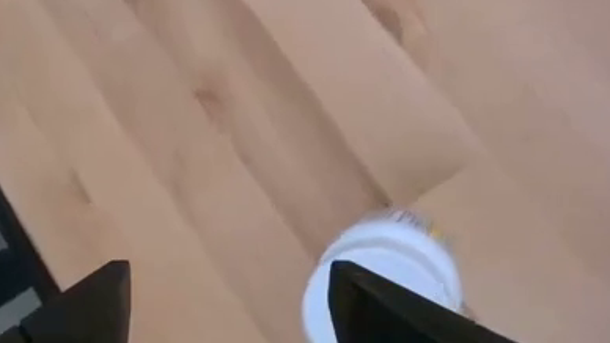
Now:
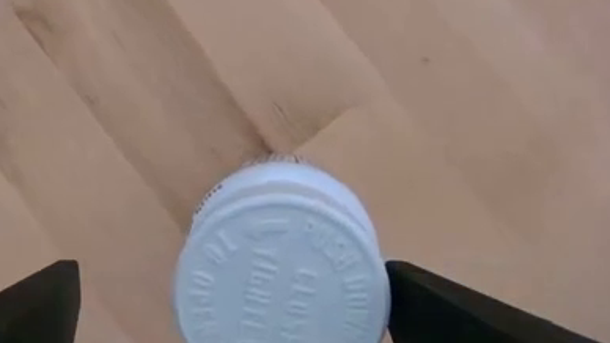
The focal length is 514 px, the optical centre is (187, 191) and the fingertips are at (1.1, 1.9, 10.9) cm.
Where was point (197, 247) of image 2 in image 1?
[318, 279]
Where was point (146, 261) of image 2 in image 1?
[285, 286]
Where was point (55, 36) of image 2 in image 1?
[222, 112]
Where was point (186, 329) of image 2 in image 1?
[309, 331]
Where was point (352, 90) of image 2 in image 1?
[462, 159]
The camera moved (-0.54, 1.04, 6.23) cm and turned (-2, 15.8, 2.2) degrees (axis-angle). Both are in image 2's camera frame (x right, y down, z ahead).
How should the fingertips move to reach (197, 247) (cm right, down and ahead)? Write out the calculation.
In image 1: (318, 279)
Lens distortion: small
Corrected for the turn = (318, 279) rotated by (2, -15.8, -2.2) degrees = (176, 256)
Disparity in x = 176 - 197 = -21 px
Pixels from centre = 176 - 187 = -11 px
Depth = (focal length * move right - pixels from centre * move ahead) / disparity = (514 * (-0.54) - (-11) * 6.23) / (-21) = (-277.56 - (-68.53)) / (-21) = -209.03 / (-21) = 10.0 cm
Right of the camera = (x - centre x) * depth / focal length = (197 - 187) * 10.0 / 514 = 0.2 cm
Down from the camera = (y - centre y) * depth / focal length = (247 - 191) * 10.0 / 514 = 1.1 cm
Offset = (right, down, depth) - fingertips = (0.2, 1.1, 10.0) - (1.1, 1.9, 10.9) = (-0.9, -0.8, -0.9) cm
Between the fingers? maybe
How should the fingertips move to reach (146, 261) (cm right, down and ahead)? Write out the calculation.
In image 1: (285, 286)
Lens distortion: small
Corrected for the turn = (285, 286) rotated by (2, -15.8, -2.2) degrees = (145, 265)
Disparity in y = 265 - 261 = 4 px, too small to triangulate
Depth by eye ≈ 20.5 cm
Right of the camera = (x - centre x) * depth / focal length = (146 - 187) * 20.5 / 514 = -1.6 cm
Down from the camera = (y - centre y) * depth / focal length = (261 - 191) * 20.5 / 514 = 2.8 cm
Offset = (right, down, depth) - fingertips = (-1.6, 2.8, 20.5) - (1.1, 1.9, 10.9) = (-2.7, 0.9, 9.6) cm
Between the fingers? no
